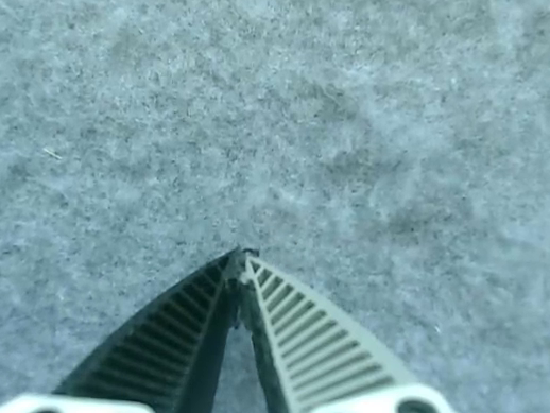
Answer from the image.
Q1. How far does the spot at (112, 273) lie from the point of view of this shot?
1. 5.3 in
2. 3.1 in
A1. 1. 5.3 in

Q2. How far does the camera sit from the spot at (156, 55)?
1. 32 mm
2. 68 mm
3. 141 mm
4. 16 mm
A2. 3. 141 mm

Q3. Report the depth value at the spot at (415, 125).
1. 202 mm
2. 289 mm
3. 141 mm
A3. 3. 141 mm

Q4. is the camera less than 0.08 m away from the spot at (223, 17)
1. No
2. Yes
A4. 1. No

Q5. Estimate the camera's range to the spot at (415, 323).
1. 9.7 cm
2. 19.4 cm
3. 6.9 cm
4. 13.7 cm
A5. 4. 13.7 cm

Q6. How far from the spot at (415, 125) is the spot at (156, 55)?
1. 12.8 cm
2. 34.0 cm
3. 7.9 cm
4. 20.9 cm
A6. 3. 7.9 cm

